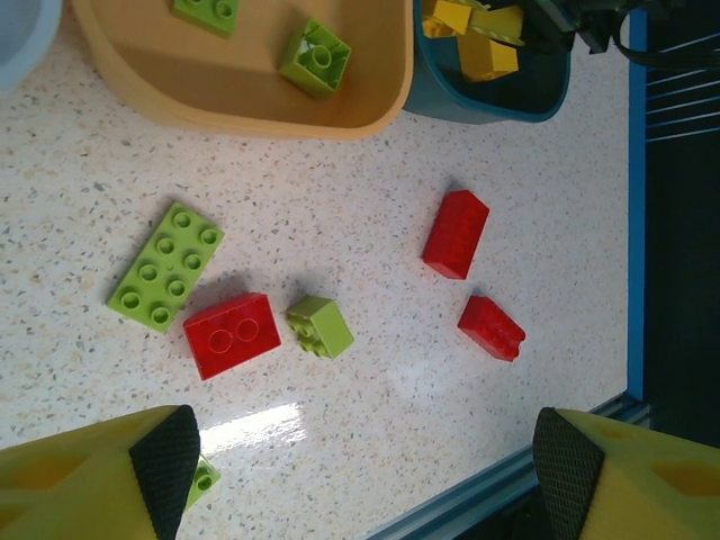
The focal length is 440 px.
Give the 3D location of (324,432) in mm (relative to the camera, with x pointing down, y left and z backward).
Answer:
(112, 24, -300)

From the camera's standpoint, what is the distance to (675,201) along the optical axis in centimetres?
56.8

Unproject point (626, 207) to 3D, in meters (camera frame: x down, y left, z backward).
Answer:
(-0.078, -0.334, -0.544)

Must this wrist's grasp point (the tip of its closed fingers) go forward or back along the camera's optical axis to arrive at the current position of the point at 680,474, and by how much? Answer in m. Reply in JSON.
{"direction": "back", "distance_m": 0.026}

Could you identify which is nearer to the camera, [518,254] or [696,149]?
[518,254]

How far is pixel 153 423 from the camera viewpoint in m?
0.079

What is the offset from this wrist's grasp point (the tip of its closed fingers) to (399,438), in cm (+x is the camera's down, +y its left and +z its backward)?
(9.7, -3.0, -24.7)

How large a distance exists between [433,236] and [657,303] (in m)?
0.437

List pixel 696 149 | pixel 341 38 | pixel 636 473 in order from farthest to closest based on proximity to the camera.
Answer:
pixel 696 149 → pixel 341 38 → pixel 636 473

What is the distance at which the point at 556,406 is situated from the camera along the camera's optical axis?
1.552ft

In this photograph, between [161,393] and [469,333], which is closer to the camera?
[161,393]

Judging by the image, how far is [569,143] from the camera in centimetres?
46.3

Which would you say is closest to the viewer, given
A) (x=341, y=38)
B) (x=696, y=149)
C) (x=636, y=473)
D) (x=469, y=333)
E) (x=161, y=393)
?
(x=636, y=473)

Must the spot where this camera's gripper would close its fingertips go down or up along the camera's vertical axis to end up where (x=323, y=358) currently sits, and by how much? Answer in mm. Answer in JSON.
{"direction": "down", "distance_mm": 26}

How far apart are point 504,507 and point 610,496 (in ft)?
1.349

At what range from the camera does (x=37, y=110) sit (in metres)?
0.201

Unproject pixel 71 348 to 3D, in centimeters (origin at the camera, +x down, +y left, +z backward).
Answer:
(3.9, 14.2, -21.3)

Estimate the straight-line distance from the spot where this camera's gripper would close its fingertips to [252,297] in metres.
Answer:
0.164

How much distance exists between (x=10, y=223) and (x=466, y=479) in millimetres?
382

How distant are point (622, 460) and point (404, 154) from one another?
289mm

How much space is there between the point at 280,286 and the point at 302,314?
2.6 centimetres

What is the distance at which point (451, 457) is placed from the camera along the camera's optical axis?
1.237 ft

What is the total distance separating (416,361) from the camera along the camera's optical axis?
1.140 feet

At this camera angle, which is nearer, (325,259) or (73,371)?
(73,371)

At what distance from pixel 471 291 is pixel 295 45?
9.42 inches

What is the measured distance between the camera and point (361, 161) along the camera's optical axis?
0.308m

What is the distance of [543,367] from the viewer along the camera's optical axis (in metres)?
0.453
